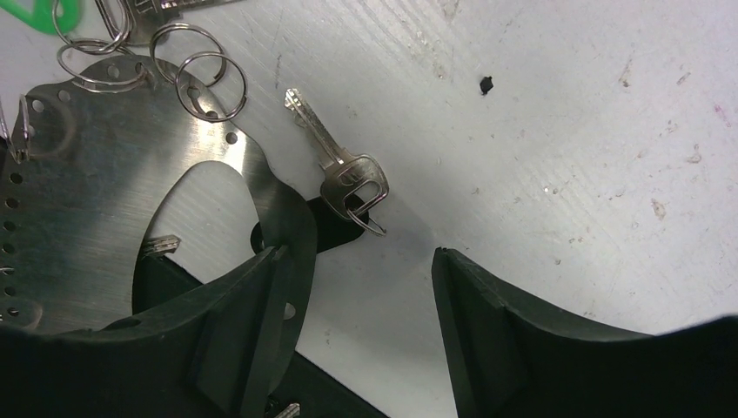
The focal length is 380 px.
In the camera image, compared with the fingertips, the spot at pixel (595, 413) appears lower.
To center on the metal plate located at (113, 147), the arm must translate left.
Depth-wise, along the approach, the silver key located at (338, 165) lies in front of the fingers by 22mm.
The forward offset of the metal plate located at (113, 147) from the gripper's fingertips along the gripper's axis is 24mm.
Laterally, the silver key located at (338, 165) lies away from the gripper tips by 8mm left.
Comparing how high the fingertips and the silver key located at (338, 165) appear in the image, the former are lower.
